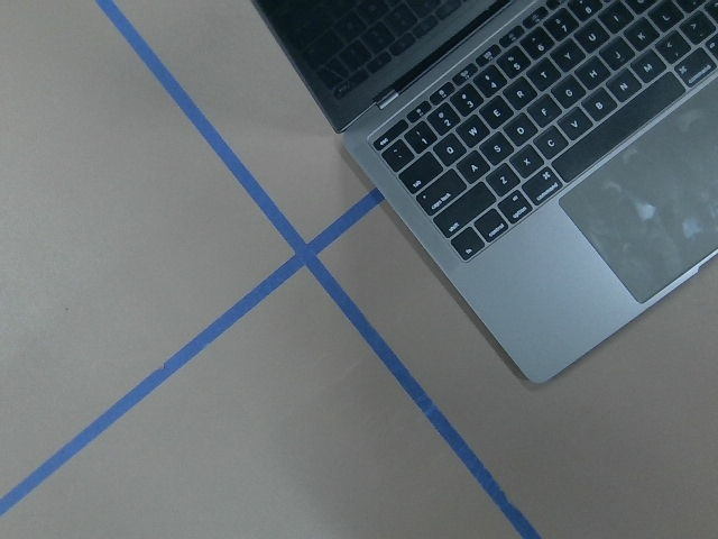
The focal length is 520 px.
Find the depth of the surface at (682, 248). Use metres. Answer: The surface at (682, 248) sits about 0.330 metres away.
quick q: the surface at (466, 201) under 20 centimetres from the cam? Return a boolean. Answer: False
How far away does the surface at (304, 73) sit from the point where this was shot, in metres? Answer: About 0.253 metres from the camera.
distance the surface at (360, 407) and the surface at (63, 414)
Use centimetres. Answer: Around 21.9 centimetres, point to point.
